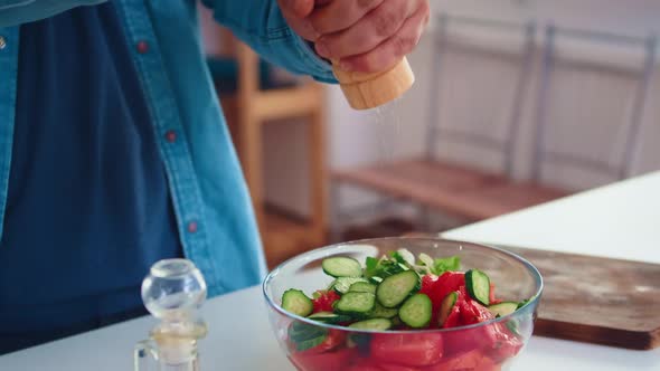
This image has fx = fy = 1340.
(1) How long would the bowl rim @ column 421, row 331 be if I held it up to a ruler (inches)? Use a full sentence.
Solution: The span of the bowl rim @ column 421, row 331 along its longest direction is 9.0 inches.
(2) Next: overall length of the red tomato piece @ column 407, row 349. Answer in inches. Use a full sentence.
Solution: The maximum extent of the red tomato piece @ column 407, row 349 is roughly 2.2 inches.
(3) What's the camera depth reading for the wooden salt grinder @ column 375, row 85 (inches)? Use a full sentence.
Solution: The estimated depth of the wooden salt grinder @ column 375, row 85 from the camera is 45.8 inches.
